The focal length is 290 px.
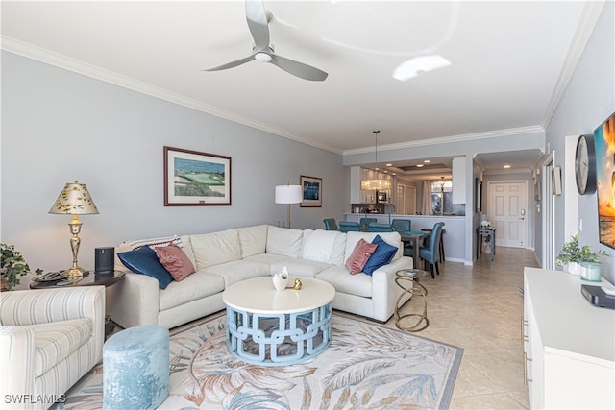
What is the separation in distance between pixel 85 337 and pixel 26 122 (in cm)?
203

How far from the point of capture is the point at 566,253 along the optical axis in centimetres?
205

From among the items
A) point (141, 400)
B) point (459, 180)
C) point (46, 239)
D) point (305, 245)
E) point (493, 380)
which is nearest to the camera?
point (141, 400)

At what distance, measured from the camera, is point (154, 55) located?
2.70m

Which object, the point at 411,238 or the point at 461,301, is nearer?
the point at 461,301

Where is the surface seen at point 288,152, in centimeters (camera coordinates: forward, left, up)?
(566, 37, 104)

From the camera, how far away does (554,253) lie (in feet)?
12.8

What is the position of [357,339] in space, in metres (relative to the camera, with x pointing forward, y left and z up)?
(2.65, -0.47, -1.24)

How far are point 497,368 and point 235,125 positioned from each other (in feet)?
14.2

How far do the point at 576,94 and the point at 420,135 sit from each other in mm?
3087

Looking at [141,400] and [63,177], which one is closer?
[141,400]

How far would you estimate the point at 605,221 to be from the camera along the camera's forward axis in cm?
170

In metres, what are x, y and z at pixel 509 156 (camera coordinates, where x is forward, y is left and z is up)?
(6.09, -4.29, 1.02)

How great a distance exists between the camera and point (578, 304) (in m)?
1.40

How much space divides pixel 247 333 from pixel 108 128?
8.66ft

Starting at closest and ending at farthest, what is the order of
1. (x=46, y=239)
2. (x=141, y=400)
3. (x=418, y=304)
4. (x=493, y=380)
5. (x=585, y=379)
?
(x=585, y=379) < (x=141, y=400) < (x=493, y=380) < (x=46, y=239) < (x=418, y=304)

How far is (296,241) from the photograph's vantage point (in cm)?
439

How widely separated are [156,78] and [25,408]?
3.01 m

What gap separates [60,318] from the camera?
201 cm

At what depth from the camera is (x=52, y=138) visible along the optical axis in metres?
2.72

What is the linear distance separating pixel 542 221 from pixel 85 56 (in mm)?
7205

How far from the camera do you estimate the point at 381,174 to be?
28.1ft

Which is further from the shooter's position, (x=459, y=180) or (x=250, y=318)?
(x=459, y=180)
